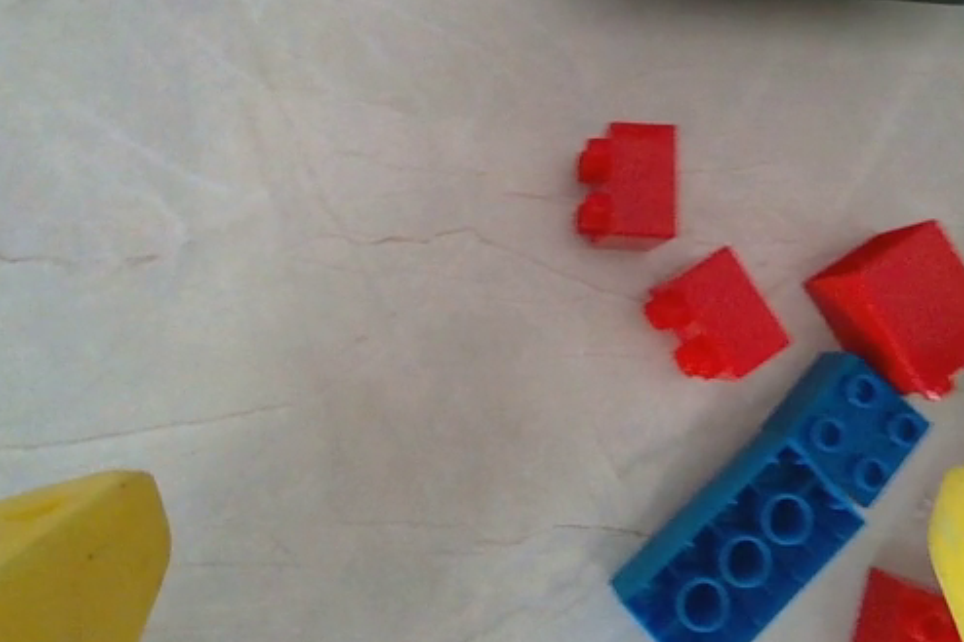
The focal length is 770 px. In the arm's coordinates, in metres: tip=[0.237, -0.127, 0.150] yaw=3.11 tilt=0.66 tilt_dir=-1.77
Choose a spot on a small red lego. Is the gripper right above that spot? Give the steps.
Small red lego: at (728, 330)
Going straight down, the gripper lands at: (485, 433)
Error right in the picture ≈ 0.063 m
Error up in the picture ≈ 0.028 m
Picture right, in the arm's axes = (cos(yaw), sin(yaw)) = (cos(3.11), sin(3.11)) = (-1.000, 0.032)
Picture up, in the arm's axes = (-sin(yaw), cos(yaw)) = (-0.032, -1.000)
Move = error right × picture right + error up × picture up = 0.063 × (-1.000, 0.032) + 0.028 × (-0.032, -1.000) = (-0.064, -0.026) m
New position = tip + move = (0.237, -0.127) + (-0.064, -0.026) = (0.173, -0.153) m
Distance to move = √((-0.064)² + (-0.026)²) = 0.069 m
Lined up (within 0.02 m)? 0.069 ≥ 0.02, so no
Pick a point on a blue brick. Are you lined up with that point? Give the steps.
Blue brick: at (849, 422)
Going straight down, the gripper lands at: (485, 433)
Error right in the picture ≈ 0.101 m
Error up in the picture ≈ 0.002 m
Picture right, in the arm's axes = (cos(yaw), sin(yaw)) = (cos(3.11), sin(3.11)) = (-1.000, 0.032)
Picture up, in the arm's axes = (-sin(yaw), cos(yaw)) = (-0.032, -1.000)
Move = error right × picture right + error up × picture up = 0.101 × (-1.000, 0.032) + 0.002 × (-0.032, -1.000) = (-0.101, 0.001) m
New position = tip + move = (0.237, -0.127) + (-0.101, 0.001) = (0.136, -0.126) m
Distance to move = √((-0.101)² + 0.001²) = 0.101 m
Lined up (within 0.02 m)? 0.101 ≥ 0.02, so no
